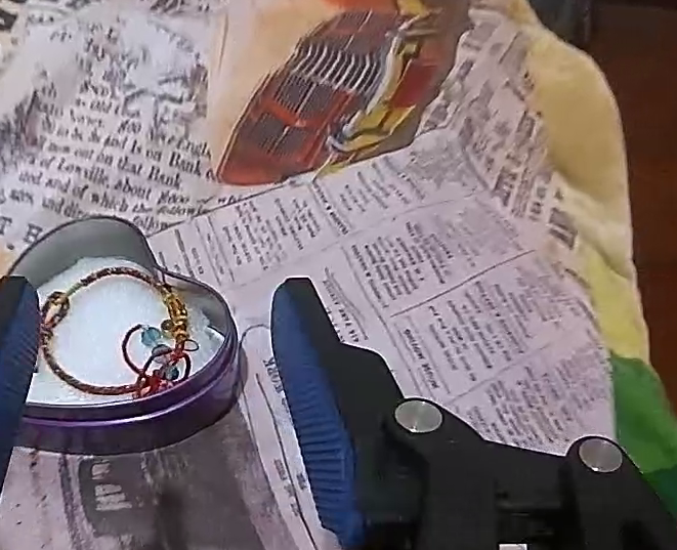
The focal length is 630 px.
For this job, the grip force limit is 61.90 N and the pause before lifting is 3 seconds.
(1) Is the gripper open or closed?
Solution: It is open.
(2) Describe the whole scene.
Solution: An open purple heart-shaped tin with a white lining holds a braided bracelet with beads. It rests on a cloth printed with newspaper-style text and a picture in red and yellow. A black gripper with blue ridged pads reaches in from the bottom of the view.
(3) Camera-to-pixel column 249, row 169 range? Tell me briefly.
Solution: I'd say 328 millimeters.
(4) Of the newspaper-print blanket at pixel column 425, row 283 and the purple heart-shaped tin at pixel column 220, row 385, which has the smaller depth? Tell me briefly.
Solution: The purple heart-shaped tin is the nearer one.
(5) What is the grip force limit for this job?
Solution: 61.90 N
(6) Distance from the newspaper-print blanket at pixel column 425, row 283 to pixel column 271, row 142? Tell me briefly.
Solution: Around 119 millimeters, point to point.
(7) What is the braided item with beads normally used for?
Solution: It is worn around the wrist as jewelry.
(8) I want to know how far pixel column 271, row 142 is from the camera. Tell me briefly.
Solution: That's 338 millimeters.
